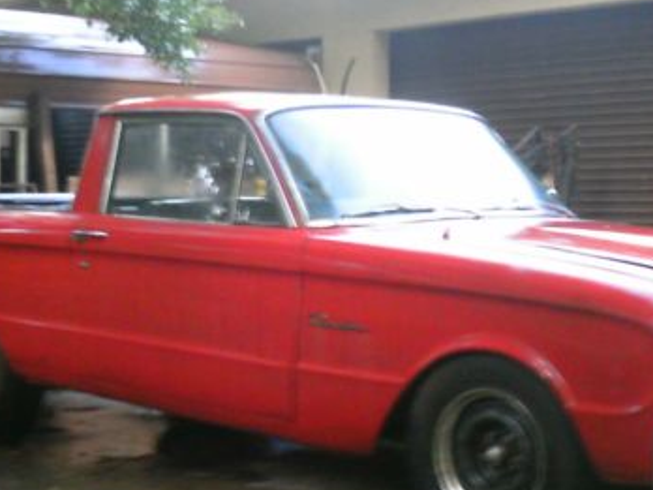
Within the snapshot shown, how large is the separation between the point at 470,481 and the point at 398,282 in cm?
80

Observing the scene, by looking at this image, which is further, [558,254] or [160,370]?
[160,370]

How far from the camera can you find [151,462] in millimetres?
6888

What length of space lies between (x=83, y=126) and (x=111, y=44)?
37.4 inches

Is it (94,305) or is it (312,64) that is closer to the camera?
(94,305)

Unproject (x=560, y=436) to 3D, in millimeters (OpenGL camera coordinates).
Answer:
(825, -676, -4822)

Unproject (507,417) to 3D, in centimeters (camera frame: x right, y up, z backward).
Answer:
(67, -64, -503)

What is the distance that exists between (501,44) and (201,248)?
7336mm

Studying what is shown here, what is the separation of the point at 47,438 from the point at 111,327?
1.48 meters

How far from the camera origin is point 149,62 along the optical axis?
42.1 ft

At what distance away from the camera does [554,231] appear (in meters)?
5.77

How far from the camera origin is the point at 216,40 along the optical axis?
13.9 m

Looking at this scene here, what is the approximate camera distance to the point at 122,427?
26.0 feet

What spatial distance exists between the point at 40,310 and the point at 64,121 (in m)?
5.57

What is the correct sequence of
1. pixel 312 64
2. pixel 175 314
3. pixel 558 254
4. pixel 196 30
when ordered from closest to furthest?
pixel 558 254, pixel 175 314, pixel 196 30, pixel 312 64

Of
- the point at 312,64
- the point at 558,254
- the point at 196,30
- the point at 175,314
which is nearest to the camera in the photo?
the point at 558,254

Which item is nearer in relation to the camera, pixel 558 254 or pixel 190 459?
pixel 558 254

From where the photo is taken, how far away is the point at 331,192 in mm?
5883

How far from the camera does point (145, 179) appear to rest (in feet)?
21.4

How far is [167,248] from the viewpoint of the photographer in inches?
242

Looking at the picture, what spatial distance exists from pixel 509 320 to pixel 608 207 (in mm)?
7313

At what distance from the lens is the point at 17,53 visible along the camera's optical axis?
38.8 feet

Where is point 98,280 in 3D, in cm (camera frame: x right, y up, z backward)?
(-108, -17, -646)
